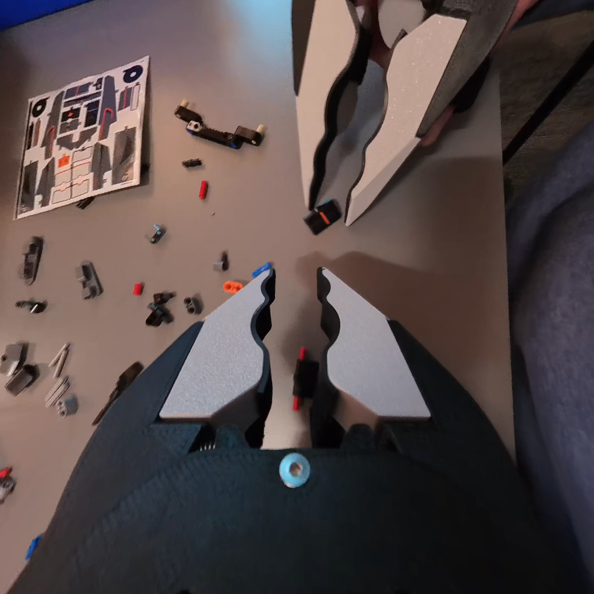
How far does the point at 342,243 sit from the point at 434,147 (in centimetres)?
9.3

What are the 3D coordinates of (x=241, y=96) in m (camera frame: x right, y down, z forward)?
(-0.049, -0.178, 0.221)

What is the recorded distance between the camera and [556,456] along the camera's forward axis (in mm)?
116

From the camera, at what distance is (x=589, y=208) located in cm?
12.0

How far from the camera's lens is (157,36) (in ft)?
0.84

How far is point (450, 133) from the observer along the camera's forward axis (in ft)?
0.57

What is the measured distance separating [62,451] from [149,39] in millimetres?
397

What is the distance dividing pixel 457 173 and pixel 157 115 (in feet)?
0.88

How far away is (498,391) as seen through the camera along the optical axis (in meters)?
0.14

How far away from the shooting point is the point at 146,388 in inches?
2.72

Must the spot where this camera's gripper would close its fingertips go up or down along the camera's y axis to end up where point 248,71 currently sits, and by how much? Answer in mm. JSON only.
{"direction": "up", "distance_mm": 187}

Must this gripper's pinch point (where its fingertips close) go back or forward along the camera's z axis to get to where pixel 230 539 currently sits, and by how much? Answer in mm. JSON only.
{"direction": "back", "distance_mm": 111}

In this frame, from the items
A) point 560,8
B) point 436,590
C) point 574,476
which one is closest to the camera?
point 436,590

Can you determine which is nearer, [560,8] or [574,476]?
[574,476]

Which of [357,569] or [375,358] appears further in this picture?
[375,358]

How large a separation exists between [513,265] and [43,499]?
1.270 ft

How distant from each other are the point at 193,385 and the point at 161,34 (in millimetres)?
365

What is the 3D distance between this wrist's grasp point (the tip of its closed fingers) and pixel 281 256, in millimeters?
41

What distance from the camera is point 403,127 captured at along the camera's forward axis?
0.12 m

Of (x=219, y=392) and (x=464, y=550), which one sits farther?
(x=219, y=392)

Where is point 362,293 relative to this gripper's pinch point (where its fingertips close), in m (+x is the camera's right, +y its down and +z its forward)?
(0.045, 0.013, 0.019)

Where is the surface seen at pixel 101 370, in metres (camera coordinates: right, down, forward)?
(-0.161, 0.061, 0.205)

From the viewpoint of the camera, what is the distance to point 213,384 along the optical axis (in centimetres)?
7.0

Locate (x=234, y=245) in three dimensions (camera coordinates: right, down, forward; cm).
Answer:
(-4.9, -4.1, 19.8)

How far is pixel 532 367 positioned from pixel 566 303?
0.04 metres

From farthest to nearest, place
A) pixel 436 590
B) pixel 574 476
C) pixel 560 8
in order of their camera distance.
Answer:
pixel 560 8
pixel 574 476
pixel 436 590

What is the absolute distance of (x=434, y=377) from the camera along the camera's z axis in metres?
0.07
